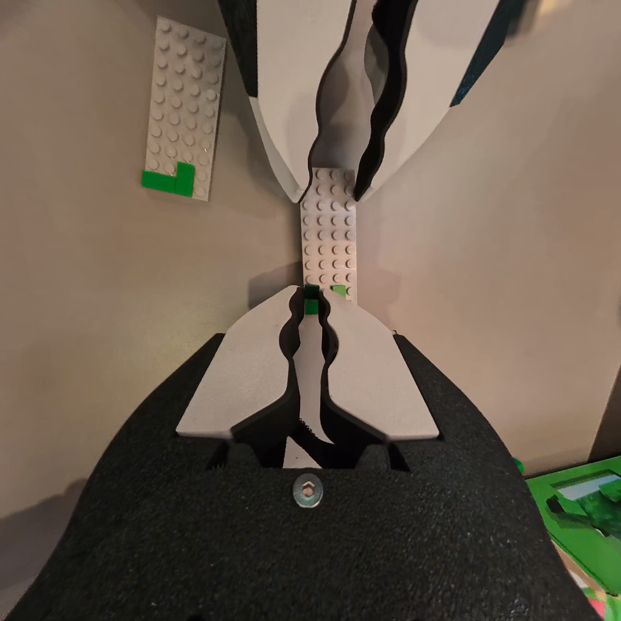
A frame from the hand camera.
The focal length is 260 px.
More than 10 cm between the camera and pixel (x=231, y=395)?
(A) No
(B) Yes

A

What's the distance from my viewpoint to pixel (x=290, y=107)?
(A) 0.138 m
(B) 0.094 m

B

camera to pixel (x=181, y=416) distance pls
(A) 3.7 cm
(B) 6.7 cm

B

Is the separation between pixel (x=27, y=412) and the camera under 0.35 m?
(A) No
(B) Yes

B

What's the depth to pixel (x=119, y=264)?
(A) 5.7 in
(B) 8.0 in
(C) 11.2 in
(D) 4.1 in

A

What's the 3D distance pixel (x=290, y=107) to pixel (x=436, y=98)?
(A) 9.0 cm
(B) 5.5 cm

B

